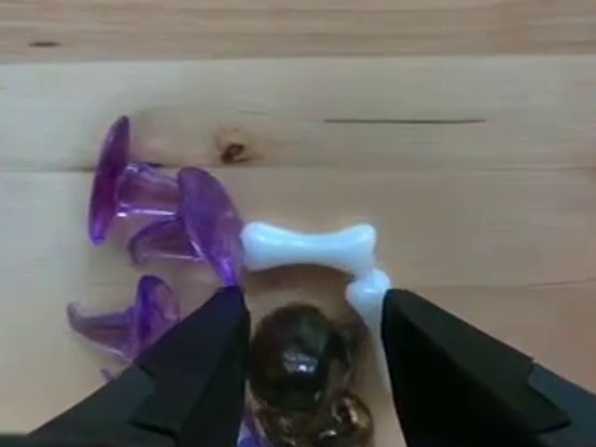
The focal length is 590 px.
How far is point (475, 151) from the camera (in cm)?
10.8
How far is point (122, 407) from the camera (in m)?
0.06
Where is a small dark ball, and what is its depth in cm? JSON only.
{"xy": [300, 351], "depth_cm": 10.9}
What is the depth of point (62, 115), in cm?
11.2
